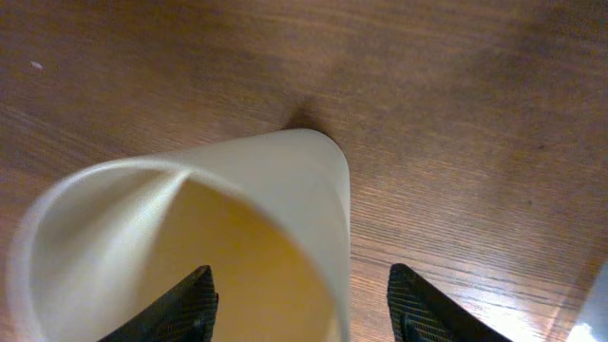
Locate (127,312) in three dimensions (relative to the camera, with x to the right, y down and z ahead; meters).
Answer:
(-0.064, 0.051, 0.111)

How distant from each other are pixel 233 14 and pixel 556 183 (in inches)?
9.72

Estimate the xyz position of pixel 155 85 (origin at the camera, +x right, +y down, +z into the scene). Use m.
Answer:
(-0.118, -0.068, 0.242)

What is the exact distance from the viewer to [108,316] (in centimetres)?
10.5

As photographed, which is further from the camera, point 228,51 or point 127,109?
point 127,109

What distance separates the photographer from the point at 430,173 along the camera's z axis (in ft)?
0.706

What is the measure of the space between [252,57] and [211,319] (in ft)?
0.596

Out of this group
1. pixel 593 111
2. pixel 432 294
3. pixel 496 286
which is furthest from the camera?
pixel 496 286

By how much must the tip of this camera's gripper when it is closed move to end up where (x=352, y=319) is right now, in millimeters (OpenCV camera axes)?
(41, 89, 160)

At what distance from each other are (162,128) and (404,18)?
0.645ft

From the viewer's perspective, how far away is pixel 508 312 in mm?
227

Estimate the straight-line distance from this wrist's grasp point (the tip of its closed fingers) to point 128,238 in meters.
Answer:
0.066

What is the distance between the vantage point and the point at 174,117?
0.245 m

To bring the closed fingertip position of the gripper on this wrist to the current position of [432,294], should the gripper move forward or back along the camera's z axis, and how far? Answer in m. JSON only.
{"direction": "back", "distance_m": 0.023}

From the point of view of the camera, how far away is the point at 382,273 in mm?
240

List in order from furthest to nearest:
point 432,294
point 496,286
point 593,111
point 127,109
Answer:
1. point 127,109
2. point 496,286
3. point 593,111
4. point 432,294

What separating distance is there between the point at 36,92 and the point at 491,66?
14.16 inches

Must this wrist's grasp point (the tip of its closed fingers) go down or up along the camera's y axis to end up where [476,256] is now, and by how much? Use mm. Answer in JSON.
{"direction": "down", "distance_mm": 27}

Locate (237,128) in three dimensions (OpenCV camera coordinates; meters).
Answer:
(-0.051, -0.033, 0.236)

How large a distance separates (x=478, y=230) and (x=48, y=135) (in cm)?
36.6

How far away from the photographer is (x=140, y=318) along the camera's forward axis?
0.063 m

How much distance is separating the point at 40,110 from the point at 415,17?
317mm

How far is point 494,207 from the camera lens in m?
0.212

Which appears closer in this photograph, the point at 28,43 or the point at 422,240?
the point at 422,240

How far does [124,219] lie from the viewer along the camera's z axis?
107mm

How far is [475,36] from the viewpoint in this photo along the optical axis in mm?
190

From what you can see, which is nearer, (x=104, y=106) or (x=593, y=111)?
(x=593, y=111)
